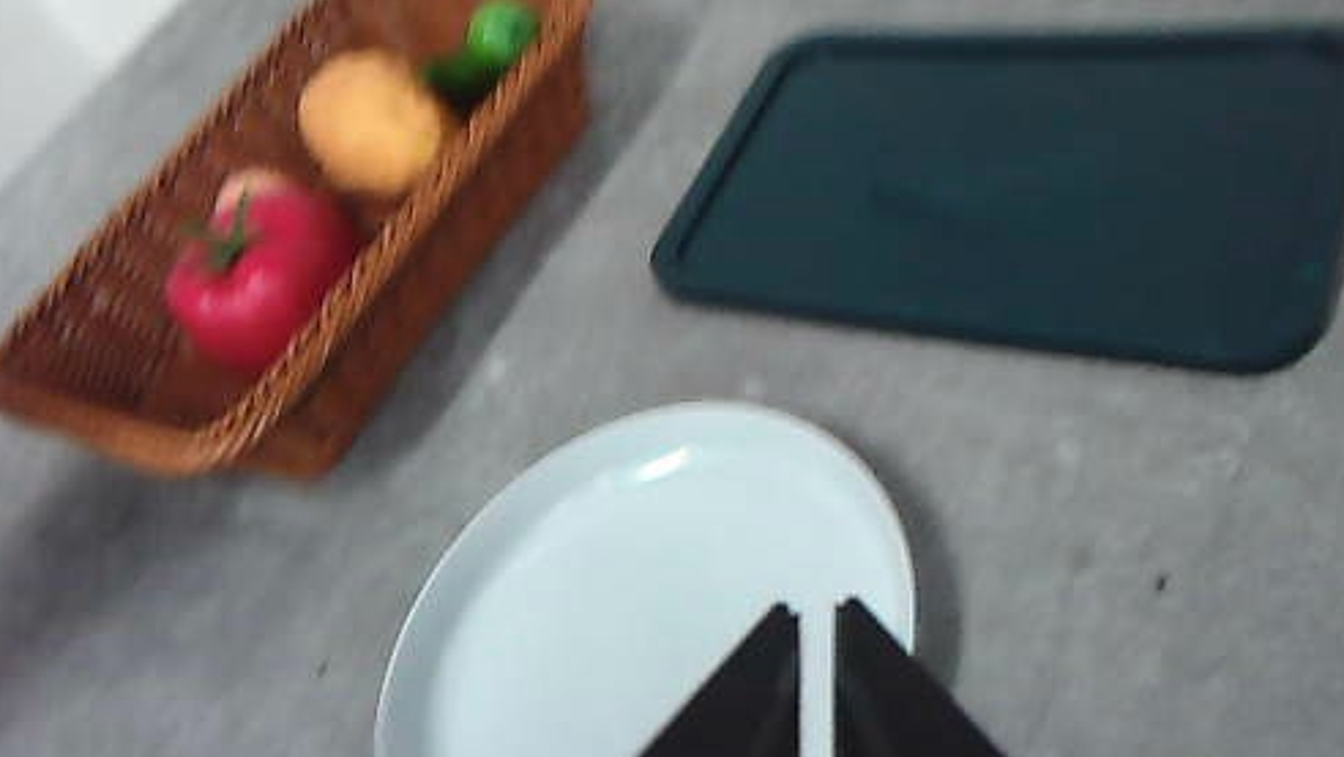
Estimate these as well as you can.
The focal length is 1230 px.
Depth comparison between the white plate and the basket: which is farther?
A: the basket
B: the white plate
A
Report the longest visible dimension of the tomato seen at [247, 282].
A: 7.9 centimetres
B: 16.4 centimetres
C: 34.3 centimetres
A
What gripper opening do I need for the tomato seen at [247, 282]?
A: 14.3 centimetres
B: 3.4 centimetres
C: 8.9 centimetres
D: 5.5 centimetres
D
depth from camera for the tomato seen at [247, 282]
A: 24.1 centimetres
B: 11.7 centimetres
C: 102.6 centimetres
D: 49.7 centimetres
D
